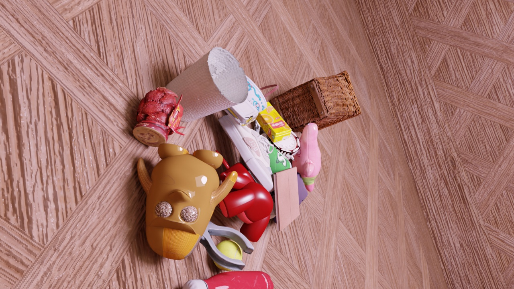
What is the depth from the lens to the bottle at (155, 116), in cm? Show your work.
Edge pixels: (157, 87), (157, 146)
True size across the view ≈ 12.3 cm
Size in pixels = 146 − 87 = 59 px
Focal length ≈ 370 px
Distance = focal length × true size ÷ size in pixels = 370 × 12.3 ÷ 59 = 77.1 cm
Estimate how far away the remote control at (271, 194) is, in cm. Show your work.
Edge pixels: (250, 170), (274, 222)
True size across the view ≈ 15.4 cm
Size in pixels = √((274 − 250)² + (222 − 170)²) = 57 px
Distance = focal length × true size ÷ size in pixels = 370 × 15.4 ÷ 57 = 100.0 cm
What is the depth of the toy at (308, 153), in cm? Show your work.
Edge pixels: (313, 122), (309, 191)
True size across the view ≈ 22.5 cm
Size in pixels = √((313 − 309)² + (191 − 122)²) = 69 px
Distance = focal length × true size ÷ size in pixels = 370 × 22.5 ÷ 69 = 120.7 cm
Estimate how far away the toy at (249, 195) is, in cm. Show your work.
Edge pixels: (224, 159), (256, 241)
True size across the view ≈ 20.9 cm
Size in pixels = √((256 − 224)² + (241 − 159)²) = 88 px
Distance = focal length × true size ÷ size in pixels = 370 × 20.9 ÷ 88 = 87.9 cm
